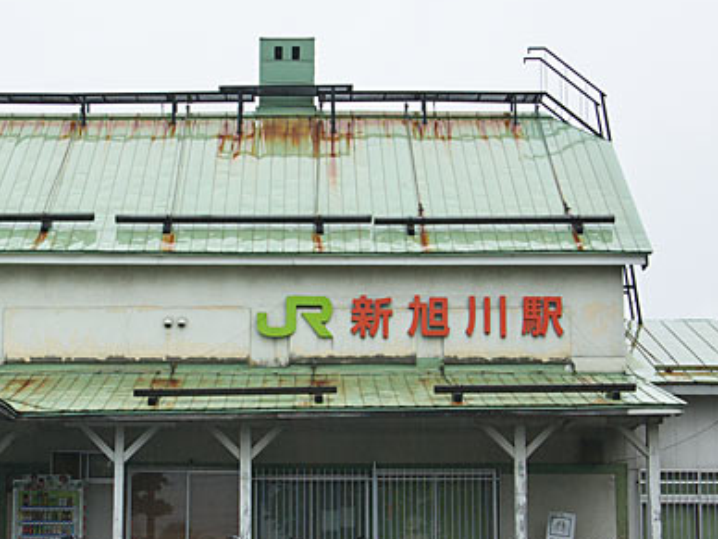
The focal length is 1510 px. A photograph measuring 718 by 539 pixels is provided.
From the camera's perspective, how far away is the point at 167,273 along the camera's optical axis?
2243cm

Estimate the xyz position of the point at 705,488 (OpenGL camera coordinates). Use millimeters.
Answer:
(5003, -3152, -22217)

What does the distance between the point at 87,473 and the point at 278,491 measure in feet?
9.11

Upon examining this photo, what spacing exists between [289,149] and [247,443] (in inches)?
269

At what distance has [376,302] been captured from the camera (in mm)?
22398

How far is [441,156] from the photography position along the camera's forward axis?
25.3 meters

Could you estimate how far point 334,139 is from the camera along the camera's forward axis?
25682mm

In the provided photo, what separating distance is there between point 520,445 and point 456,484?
6.52 feet

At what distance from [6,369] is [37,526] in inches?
92.7

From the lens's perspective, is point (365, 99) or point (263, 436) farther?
point (365, 99)

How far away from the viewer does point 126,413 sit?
1955 cm

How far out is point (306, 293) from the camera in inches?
886

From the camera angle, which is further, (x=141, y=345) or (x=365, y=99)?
(x=365, y=99)

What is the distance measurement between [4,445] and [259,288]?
4.60m

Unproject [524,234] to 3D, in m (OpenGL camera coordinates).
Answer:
(2.49, 0.53, -22.97)

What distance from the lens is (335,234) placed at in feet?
75.0

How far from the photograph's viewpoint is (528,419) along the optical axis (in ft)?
65.7

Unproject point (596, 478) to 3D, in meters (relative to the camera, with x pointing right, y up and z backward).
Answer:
(3.41, -3.01, -22.05)

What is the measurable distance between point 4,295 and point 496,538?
802cm

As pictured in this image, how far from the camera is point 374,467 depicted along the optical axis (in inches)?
854
